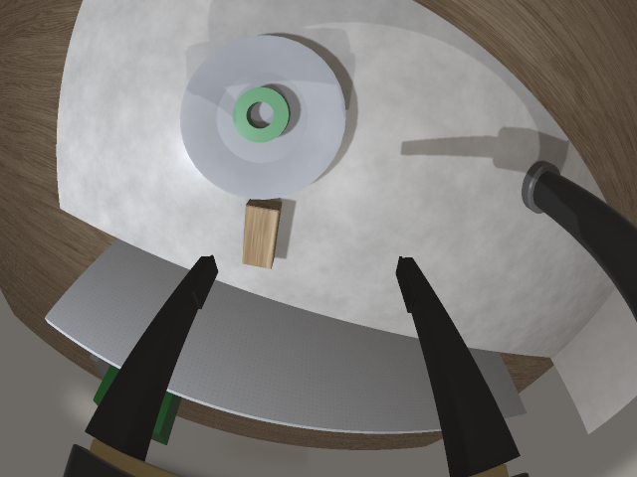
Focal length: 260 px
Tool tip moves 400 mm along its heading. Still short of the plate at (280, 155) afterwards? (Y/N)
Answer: N.
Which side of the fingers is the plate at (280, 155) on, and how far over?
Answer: 43 mm to the left.
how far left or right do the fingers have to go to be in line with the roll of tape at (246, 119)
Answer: 78 mm to the left.
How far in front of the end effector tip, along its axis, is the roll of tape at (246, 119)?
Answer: Approx. 185 mm.
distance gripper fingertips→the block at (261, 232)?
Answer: Approx. 203 mm.
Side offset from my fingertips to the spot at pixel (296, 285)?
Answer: 32 mm to the left.
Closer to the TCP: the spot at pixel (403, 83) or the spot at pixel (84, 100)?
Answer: The spot at pixel (403, 83).
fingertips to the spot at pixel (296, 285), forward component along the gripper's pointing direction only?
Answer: Approx. 196 mm.
